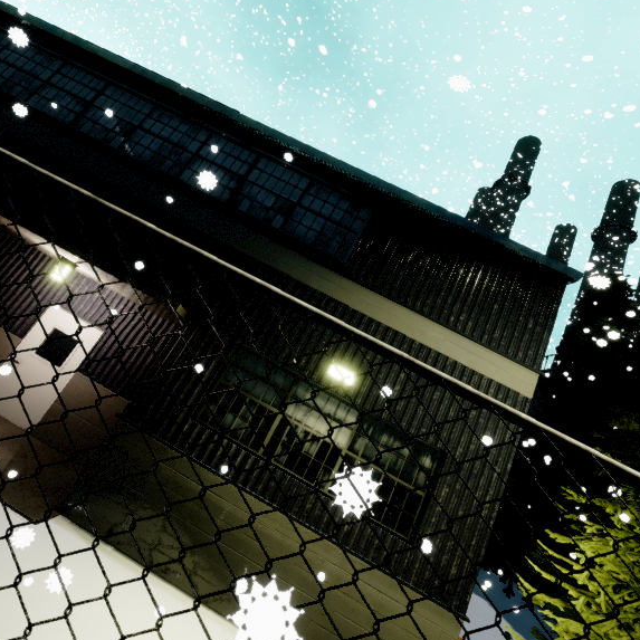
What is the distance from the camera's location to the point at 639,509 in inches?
312

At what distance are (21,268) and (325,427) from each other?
810 cm

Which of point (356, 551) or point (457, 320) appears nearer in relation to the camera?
point (356, 551)

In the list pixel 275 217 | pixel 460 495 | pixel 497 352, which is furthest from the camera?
pixel 275 217

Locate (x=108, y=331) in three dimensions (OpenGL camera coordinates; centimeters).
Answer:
(-483, -24, -801)

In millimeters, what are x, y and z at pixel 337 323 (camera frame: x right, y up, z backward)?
(53, -8, -1087)

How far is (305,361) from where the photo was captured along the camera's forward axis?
20.4 ft

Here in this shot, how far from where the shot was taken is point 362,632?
526 centimetres

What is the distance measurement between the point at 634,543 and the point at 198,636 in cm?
817

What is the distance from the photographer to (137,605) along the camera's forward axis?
4.43m

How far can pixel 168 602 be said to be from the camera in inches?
189

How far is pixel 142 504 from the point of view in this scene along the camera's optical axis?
5.42m

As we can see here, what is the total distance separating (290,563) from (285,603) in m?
5.44

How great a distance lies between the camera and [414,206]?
722cm

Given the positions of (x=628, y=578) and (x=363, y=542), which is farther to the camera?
(x=628, y=578)

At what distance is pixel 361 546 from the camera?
5543 mm

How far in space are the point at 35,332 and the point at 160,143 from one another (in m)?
5.10

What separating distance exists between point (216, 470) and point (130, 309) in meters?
4.60

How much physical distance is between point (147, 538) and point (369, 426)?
12.3ft

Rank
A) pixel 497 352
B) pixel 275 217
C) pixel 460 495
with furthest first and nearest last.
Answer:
pixel 275 217, pixel 497 352, pixel 460 495

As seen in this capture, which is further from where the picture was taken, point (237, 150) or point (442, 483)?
point (237, 150)

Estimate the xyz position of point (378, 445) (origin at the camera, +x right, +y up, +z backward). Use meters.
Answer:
(0.96, -2.08, -6.10)

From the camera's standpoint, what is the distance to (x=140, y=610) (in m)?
4.38
